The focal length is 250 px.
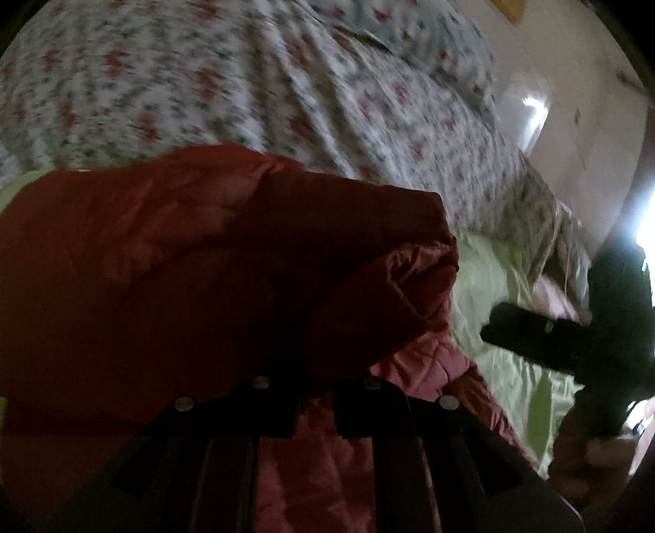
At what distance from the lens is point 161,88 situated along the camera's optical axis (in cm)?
21.4

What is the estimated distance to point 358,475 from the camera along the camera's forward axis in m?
0.129

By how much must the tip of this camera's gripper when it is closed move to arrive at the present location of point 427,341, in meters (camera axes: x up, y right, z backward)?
(-0.037, 0.109, -0.093)

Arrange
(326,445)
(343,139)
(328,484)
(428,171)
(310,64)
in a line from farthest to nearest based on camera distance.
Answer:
(428,171)
(343,139)
(310,64)
(326,445)
(328,484)

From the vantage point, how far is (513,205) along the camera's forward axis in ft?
1.940

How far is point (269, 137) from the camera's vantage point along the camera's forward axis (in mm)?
318

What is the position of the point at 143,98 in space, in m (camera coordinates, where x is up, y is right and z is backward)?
(0.219, -0.222, -0.212)

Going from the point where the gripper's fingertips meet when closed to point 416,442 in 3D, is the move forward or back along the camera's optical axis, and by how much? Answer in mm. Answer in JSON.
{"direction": "back", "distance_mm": 80}

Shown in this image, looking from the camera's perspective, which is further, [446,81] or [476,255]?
[476,255]

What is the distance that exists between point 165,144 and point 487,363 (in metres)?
0.528

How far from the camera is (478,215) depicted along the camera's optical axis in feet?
1.826

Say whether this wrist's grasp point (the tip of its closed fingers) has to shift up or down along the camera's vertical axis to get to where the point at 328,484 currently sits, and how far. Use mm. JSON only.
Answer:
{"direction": "down", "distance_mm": 106}

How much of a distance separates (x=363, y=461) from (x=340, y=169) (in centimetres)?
37.7

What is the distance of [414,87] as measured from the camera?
0.351 m

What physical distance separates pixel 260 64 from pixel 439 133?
361 millimetres

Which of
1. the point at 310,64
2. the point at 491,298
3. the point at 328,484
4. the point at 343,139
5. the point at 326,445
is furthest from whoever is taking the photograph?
the point at 491,298

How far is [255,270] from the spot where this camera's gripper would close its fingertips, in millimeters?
47

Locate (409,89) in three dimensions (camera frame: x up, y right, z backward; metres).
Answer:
(0.323, 0.169, -0.349)

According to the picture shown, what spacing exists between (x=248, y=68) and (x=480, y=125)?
0.529 m

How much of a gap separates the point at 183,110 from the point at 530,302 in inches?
31.91

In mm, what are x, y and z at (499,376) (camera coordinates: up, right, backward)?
(-147, 250, -253)

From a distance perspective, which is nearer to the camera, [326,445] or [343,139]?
[326,445]

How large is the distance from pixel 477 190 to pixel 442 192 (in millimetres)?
138

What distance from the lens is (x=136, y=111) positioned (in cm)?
21.9

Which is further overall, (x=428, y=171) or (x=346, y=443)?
(x=428, y=171)

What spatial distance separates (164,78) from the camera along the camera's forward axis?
20.6 cm

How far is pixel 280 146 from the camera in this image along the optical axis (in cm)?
33.3
